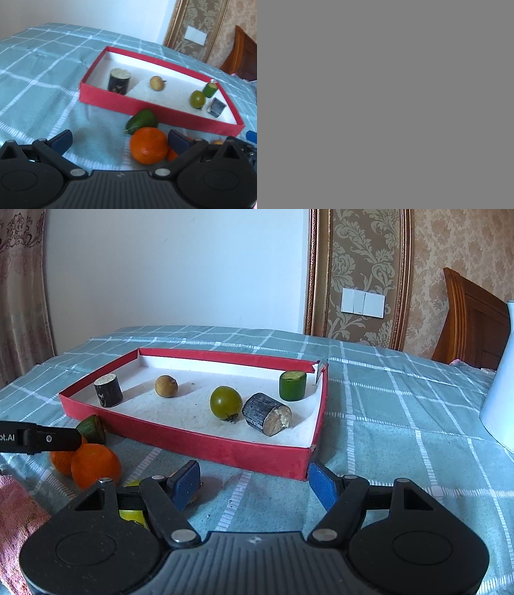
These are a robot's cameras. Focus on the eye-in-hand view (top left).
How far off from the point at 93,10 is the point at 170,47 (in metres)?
0.522

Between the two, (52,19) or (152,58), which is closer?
(152,58)

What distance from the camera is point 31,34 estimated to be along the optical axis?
15.20 inches

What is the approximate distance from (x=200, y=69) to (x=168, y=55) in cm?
14.2

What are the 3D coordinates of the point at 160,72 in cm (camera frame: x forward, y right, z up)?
(35.7, 8.3, 8.0)

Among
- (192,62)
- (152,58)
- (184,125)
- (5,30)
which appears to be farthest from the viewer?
(5,30)

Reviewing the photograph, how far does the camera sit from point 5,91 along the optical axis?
0.173m

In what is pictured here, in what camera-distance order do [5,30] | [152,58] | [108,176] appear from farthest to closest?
1. [5,30]
2. [152,58]
3. [108,176]

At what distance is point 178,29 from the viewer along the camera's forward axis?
2.468ft

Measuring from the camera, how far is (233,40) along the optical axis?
0.912 metres

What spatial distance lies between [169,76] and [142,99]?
0.470 feet

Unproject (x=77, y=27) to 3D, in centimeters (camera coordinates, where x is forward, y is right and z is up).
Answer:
(55.6, -23.0, 34.6)

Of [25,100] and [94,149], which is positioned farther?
[25,100]

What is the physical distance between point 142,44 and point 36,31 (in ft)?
1.394

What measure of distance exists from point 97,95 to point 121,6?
75.4cm

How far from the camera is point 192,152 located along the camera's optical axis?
0.266ft

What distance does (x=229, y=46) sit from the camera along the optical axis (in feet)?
3.095

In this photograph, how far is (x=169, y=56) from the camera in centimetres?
52.3

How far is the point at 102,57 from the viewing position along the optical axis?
30.5 cm

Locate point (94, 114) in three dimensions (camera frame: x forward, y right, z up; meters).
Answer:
(0.197, -0.047, -0.014)

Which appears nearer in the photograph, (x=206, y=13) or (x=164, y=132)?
(x=164, y=132)

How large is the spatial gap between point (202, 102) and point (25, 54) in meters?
0.411

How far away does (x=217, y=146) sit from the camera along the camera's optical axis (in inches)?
3.59
